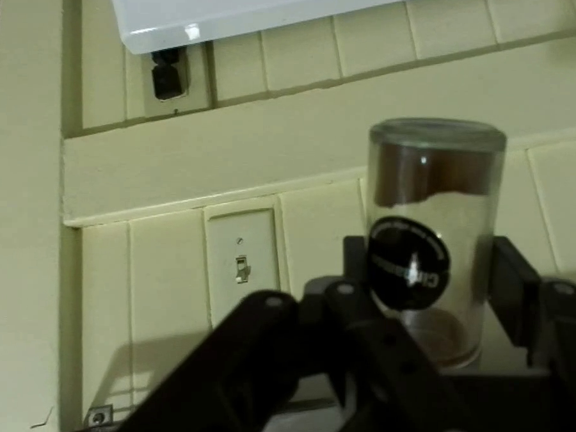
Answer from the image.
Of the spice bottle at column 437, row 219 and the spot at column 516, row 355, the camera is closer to the spice bottle at column 437, row 219.
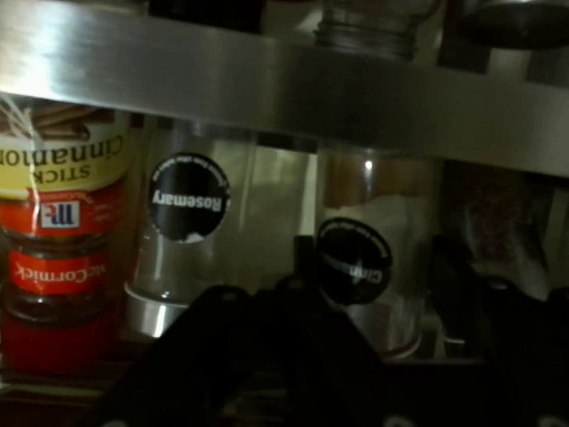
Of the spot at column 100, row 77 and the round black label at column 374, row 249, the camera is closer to the spot at column 100, row 77.
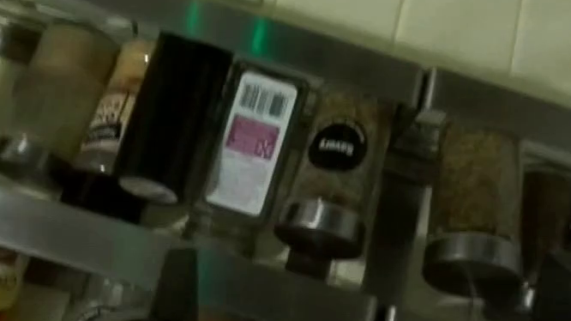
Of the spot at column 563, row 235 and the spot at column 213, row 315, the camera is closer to the spot at column 213, row 315.
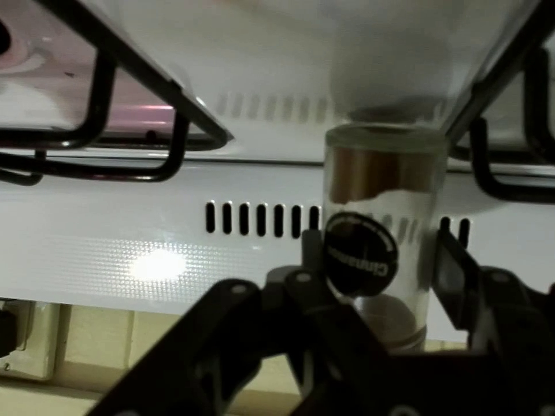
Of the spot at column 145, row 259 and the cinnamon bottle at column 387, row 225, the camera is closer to the cinnamon bottle at column 387, row 225.
